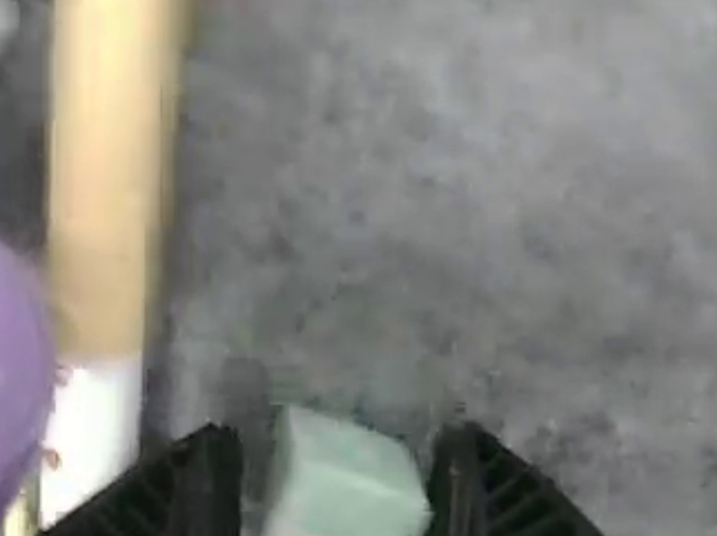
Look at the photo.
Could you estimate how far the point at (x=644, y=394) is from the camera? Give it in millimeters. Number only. 124
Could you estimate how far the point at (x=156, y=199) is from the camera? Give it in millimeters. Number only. 115
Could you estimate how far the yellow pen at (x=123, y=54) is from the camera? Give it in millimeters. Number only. 107
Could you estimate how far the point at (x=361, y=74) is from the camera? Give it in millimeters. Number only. 116
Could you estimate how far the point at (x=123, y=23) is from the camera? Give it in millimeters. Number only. 106
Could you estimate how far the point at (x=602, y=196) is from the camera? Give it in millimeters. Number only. 119
